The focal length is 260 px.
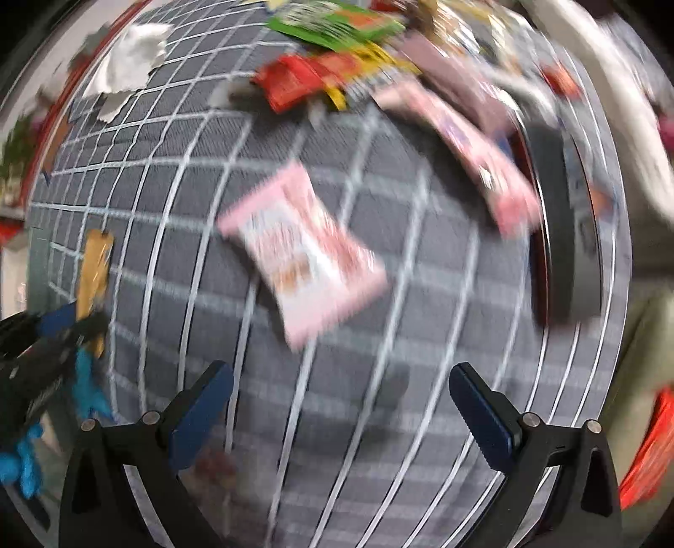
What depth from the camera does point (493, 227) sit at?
16.0cm

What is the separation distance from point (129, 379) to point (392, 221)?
25.9cm

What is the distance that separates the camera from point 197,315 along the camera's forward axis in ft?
0.544

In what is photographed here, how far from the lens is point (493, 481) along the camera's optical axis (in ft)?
0.525

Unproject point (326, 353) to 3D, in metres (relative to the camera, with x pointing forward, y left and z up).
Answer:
(0.165, 0.008, -0.042)

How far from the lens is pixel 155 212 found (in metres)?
0.165

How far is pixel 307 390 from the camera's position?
6.51 inches

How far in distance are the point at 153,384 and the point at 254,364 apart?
0.103 metres

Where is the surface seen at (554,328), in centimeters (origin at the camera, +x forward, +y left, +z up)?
(15.8, -17.8, -3.2)

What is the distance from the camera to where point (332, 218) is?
0.532 ft

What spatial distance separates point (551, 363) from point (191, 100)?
0.397 metres

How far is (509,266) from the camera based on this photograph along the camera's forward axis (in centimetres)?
16.0

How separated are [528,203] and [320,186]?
151mm

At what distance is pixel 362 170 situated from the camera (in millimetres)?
162

